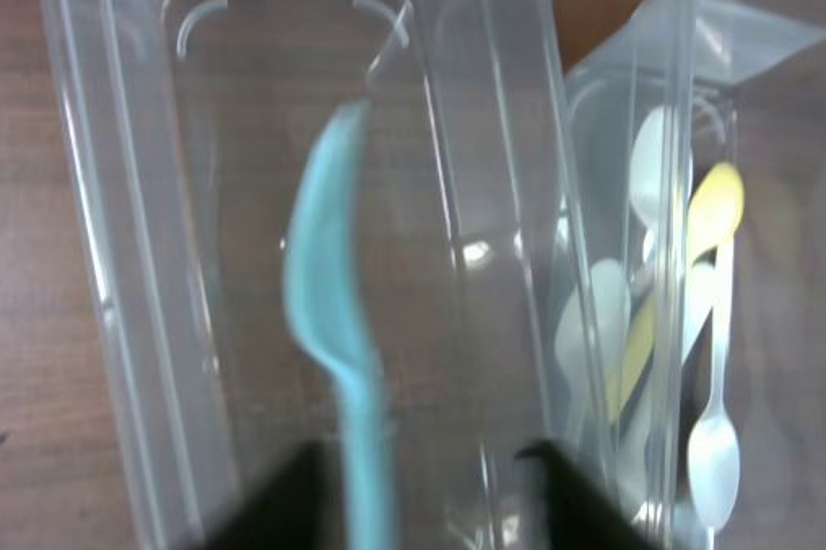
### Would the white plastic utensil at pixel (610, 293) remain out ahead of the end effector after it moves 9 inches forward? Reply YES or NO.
NO.

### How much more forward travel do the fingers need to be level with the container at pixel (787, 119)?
25.5 centimeters.

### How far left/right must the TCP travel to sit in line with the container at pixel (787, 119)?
Right: 21.2 centimeters.

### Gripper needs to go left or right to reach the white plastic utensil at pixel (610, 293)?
Right.

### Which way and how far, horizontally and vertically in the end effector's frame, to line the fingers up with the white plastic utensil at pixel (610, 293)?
Right: 8.8 centimeters, down: 5.1 centimeters.

